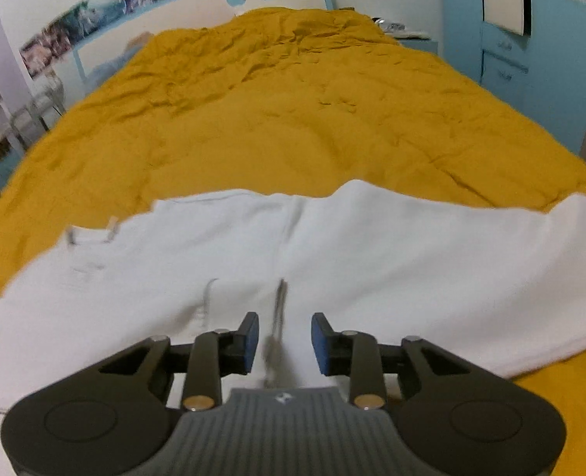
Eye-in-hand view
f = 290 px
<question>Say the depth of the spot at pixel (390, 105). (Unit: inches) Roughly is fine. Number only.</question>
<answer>16</answer>
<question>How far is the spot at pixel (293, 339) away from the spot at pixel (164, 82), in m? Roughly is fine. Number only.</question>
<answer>1.17</answer>
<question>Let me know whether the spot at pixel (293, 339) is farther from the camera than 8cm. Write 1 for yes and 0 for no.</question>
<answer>1</answer>
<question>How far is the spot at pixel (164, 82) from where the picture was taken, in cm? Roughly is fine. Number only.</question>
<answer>95</answer>
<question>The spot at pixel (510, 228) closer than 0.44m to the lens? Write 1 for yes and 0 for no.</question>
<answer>1</answer>
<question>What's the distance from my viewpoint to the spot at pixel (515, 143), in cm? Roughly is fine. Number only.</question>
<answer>30</answer>
